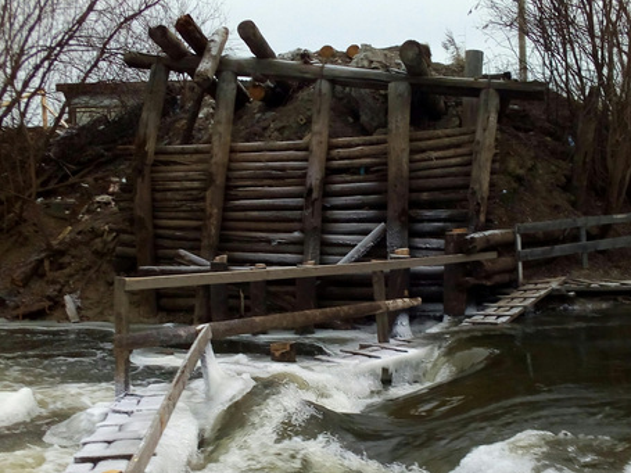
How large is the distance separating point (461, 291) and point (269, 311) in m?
3.24

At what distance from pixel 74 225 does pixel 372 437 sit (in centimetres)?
1090

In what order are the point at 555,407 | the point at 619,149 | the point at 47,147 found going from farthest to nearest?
the point at 47,147 → the point at 619,149 → the point at 555,407

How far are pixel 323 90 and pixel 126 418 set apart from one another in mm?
8669

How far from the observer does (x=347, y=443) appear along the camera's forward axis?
6013 millimetres

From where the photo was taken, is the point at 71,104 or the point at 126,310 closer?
the point at 126,310

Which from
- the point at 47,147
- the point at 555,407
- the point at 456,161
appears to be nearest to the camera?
the point at 555,407

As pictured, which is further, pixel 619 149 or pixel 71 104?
pixel 71 104

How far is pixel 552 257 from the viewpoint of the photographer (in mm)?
13031

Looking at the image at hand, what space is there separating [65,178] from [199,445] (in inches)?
534

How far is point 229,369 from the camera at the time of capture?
818cm

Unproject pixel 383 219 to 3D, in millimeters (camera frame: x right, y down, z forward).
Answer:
(1086, -258, 12121)

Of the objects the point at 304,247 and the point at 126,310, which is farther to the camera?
the point at 304,247

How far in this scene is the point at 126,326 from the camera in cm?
686

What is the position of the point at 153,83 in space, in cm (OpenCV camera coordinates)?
(-285, -267, 1380)

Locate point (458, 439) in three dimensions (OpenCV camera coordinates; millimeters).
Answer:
(1146, 1623, 5942)

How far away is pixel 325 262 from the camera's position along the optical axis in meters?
12.3

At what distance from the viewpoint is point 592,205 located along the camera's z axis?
14.7 metres

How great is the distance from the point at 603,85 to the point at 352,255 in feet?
20.5

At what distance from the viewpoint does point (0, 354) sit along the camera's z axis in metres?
10.7

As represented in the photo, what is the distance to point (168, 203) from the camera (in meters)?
13.7

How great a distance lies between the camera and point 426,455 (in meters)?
5.68

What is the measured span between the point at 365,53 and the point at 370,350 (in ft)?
32.5
